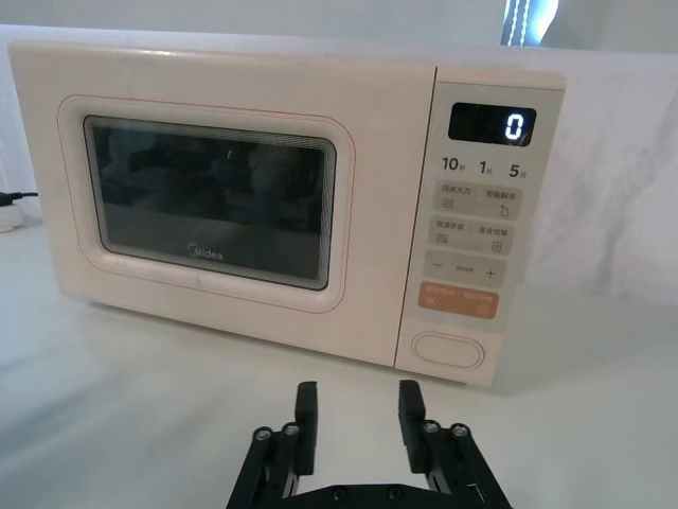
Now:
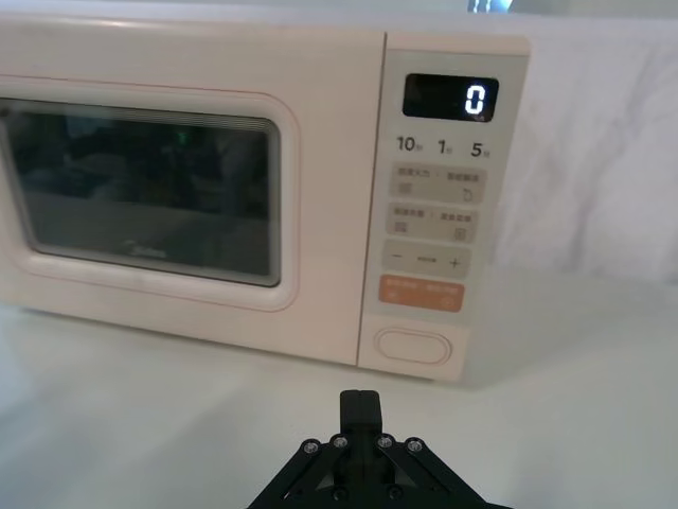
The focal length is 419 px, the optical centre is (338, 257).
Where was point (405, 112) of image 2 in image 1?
[450, 136]
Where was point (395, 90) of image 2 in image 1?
[443, 117]
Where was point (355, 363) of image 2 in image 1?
[392, 364]
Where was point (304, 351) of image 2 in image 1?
[345, 352]
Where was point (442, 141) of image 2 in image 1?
[483, 162]
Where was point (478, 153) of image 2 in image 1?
[515, 173]
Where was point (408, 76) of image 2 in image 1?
[455, 105]
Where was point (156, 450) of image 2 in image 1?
[213, 430]
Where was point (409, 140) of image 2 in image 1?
[453, 160]
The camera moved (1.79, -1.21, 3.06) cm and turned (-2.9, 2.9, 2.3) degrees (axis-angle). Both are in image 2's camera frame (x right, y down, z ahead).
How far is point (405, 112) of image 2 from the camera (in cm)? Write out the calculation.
In image 1: (450, 136)
Lens distortion: small
Corrected for the turn = (450, 136) rotated by (2.9, -2.9, -2.3) degrees = (424, 110)
Shift in x = 424 - 405 = 19 px
Pixels from centre = 424 - 338 = 86 px
Depth = (focal length * move right - pixels from centre * move ahead) / shift = (419 * 1.79 - 86 * 3.06) / 19 = (750.01 - 263.16) / 19 = 486.85 / 19 = 25.6 cm
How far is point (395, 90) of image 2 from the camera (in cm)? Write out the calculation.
In image 1: (443, 117)
Lens distortion: small
Corrected for the turn = (443, 117) rotated by (2.9, -2.9, -2.3) degrees = (416, 91)
Shift in x = 416 - 395 = 21 px
Pixels from centre = 416 - 338 = 78 px
Depth = (focal length * move right - pixels from centre * move ahead) / shift = (419 * 1.79 - 78 * 3.06) / 21 = (750.01 - 238.68) / 21 = 511.33 / 21 = 24.3 cm
